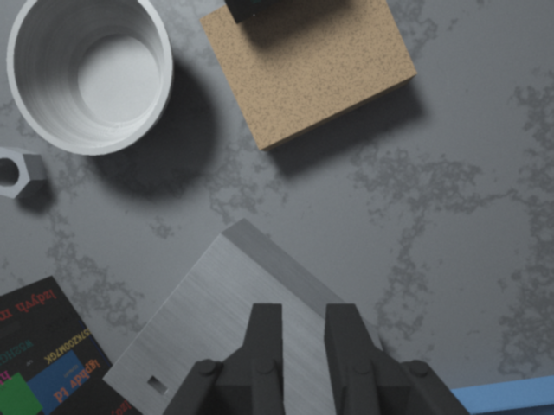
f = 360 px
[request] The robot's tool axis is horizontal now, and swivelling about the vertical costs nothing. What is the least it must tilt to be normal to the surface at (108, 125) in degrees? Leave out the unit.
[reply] 42
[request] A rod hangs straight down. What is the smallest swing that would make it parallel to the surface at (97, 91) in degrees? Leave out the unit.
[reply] 90
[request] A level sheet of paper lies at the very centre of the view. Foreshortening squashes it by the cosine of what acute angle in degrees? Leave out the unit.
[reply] 9
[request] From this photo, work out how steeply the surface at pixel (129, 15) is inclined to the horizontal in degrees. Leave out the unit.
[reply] 55
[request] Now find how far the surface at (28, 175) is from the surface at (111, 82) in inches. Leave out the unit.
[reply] 3
